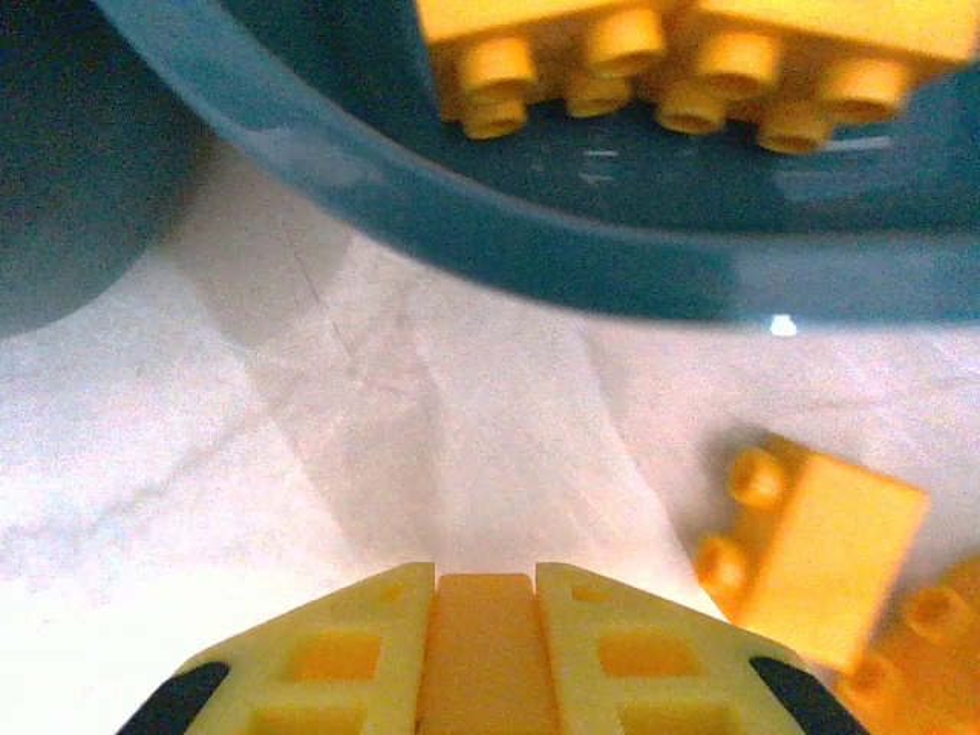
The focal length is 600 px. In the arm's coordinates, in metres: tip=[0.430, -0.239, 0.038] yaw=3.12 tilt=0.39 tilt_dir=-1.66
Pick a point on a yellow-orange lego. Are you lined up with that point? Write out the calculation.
Yellow-orange lego: at (487, 653)
Spot straight below the gripper: (486, 596)
Gap right in the image ≈ -0.001 m
Gap up in the image ≈ 0.004 m
Image right, in the arm's axes = (cos(yaw), sin(yaw)) = (cos(3.12), sin(3.12)) = (-1.000, 0.022)
Image up, in the arm's axes = (-sin(yaw), cos(yaw)) = (-0.022, -1.000)
Move = gap right × image right + gap up × image up = -0.001 × (-1.000, 0.022) + 0.004 × (-0.022, -1.000) = (0.001, -0.004) m
New position = tip + move = (0.430, -0.239) + (0.001, -0.004) = (0.431, -0.243) m
Distance to move = √(0.001² + (-0.004)²) = 0.004 m
Lined up (within 0.02 m)? 0.004 < 0.02, so yes
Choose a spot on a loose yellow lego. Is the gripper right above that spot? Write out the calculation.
Loose yellow lego: at (810, 544)
Spot straight below the gripper: (486, 596)
Gap right in the image ≈ 0.050 m
Gap up in the image ≈ 0.007 m
Image right, in the arm's axes = (cos(yaw), sin(yaw)) = (cos(3.12), sin(3.12)) = (-1.000, 0.022)
Image up, in the arm's axes = (-sin(yaw), cos(yaw)) = (-0.022, -1.000)
Move = gap right × image right + gap up × image up = 0.050 × (-1.000, 0.022) + 0.007 × (-0.022, -1.000) = (-0.050, -0.006) m
New position = tip + move = (0.430, -0.239) + (-0.050, -0.006) = (0.380, -0.245) m
Distance to move = √((-0.050)² + (-0.006)²) = 0.050 m
Lined up (within 0.02 m)? 0.050 ≥ 0.02, so no
